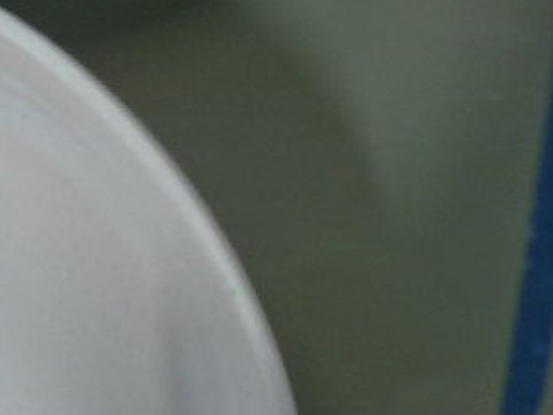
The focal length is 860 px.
- Taking the spot at (237, 386) as the reference, how far behind it is the spot at (265, 59) in depth?
- ~3.8 centimeters
- Please report the distance between the lens and the spot at (368, 46).
- ~20.5 centimeters
- What distance separates the spot at (67, 333) from the camera?
- ~18.9 centimeters
- Report the depth value at the spot at (496, 168).
- ~21.0 centimeters
- What is the depth value of the spot at (54, 346)?
- ~19.0 centimeters
